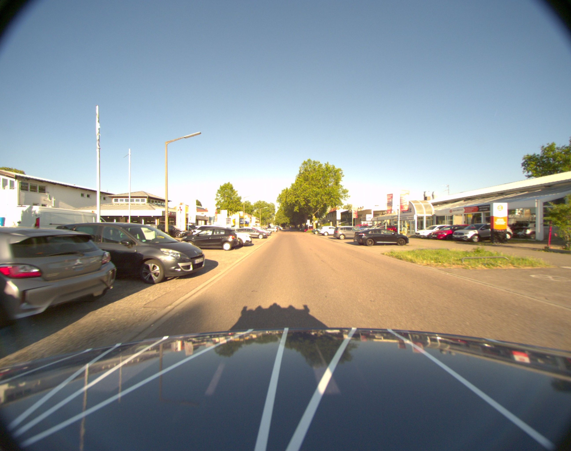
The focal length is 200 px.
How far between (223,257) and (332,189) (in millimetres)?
38663

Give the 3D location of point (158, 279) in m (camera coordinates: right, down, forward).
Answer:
(-3.32, 1.33, 5.18)

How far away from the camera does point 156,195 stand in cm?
3812

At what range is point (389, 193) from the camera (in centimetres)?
3001

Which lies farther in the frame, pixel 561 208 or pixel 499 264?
pixel 561 208

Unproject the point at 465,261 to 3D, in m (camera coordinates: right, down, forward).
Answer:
(7.15, 1.34, 8.04)

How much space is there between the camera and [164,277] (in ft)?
17.1

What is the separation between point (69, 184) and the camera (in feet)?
107

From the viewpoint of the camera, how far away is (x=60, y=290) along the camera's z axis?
10.3 ft

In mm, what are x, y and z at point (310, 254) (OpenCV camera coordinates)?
(1267, 1437, 10747)

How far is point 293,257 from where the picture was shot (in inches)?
384

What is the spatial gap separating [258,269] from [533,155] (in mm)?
73111

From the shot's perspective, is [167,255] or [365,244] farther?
[365,244]

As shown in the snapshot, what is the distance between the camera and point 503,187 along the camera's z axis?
23810 mm

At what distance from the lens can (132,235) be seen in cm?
650

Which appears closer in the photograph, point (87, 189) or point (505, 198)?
point (505, 198)

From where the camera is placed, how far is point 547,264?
755cm

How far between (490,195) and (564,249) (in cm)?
1755

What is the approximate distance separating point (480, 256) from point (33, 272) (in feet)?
43.9

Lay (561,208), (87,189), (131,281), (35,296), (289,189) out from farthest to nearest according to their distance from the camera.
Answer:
1. (289,189)
2. (87,189)
3. (561,208)
4. (131,281)
5. (35,296)

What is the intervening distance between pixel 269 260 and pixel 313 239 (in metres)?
13.2

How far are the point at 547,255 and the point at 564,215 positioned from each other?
341cm

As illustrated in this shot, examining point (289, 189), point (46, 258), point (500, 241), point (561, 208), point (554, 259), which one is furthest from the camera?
point (289, 189)
